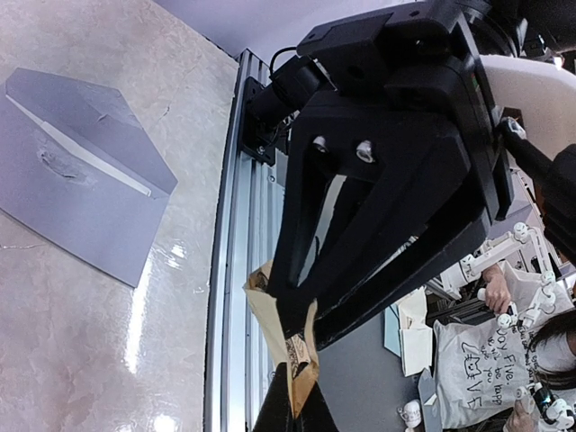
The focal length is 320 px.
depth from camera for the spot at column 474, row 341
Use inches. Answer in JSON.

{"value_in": 33.7}

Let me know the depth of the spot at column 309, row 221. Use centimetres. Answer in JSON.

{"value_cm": 10.6}

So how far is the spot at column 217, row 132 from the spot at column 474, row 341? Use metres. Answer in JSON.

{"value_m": 0.973}

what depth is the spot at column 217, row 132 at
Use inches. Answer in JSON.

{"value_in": 17.0}

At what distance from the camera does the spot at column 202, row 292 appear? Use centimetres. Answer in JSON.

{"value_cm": 30.2}

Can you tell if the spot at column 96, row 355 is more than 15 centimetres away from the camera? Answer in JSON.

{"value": true}

